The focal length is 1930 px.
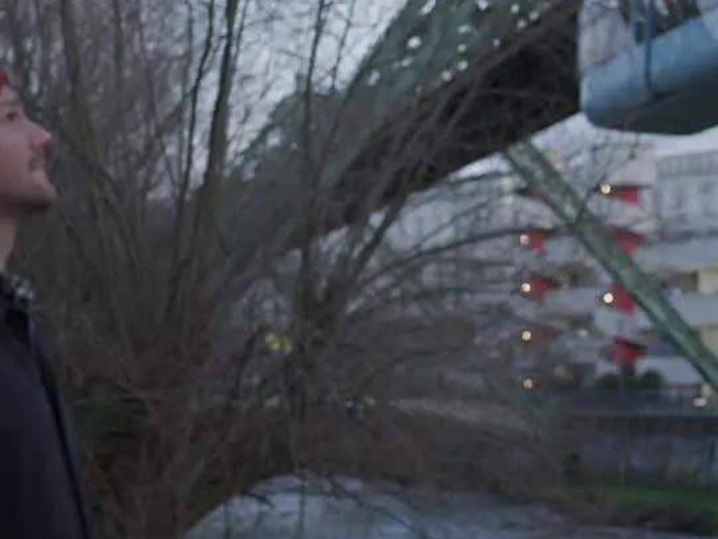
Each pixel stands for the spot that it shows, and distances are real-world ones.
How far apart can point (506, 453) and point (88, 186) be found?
4.73 meters

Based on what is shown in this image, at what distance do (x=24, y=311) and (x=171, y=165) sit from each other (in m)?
13.5

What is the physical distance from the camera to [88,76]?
16.1m

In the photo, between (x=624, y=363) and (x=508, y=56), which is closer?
(x=508, y=56)

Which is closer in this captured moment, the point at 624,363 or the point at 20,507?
the point at 20,507

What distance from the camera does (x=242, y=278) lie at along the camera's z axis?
16.1m

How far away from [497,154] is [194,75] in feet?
11.9

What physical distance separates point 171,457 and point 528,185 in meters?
4.75

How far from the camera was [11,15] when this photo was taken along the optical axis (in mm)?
15355

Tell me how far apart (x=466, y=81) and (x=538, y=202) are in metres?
2.67

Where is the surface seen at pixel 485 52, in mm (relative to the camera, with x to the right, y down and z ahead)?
(1150, -1985, 17560)

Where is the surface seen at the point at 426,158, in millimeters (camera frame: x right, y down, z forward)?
(607, -995, 17306)

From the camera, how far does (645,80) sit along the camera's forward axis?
71.4ft

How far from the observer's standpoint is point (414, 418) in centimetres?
1616

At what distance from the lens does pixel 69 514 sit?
9.99 feet

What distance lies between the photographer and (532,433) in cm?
1799

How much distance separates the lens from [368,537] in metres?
18.6

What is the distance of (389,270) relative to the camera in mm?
16533

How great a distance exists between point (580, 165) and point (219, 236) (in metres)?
4.58

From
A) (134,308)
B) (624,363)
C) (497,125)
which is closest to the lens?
(134,308)

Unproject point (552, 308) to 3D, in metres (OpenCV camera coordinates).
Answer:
(2.01, 0.41, 20.00)

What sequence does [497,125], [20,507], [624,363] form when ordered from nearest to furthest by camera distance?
[20,507], [497,125], [624,363]

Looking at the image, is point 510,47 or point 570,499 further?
point 570,499
